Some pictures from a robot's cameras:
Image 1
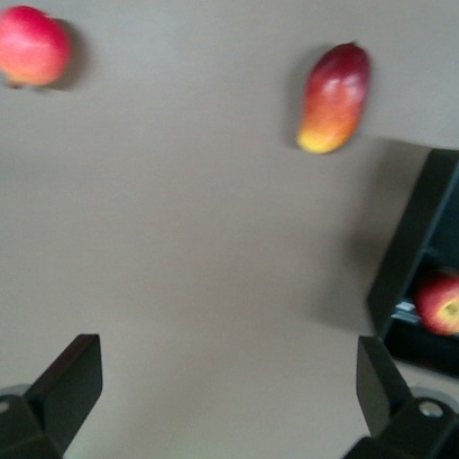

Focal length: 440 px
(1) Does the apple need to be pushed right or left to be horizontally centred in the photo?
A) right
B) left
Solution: B
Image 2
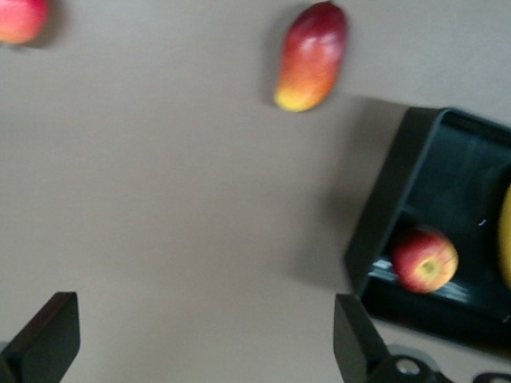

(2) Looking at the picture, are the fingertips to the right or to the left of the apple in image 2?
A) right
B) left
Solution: B
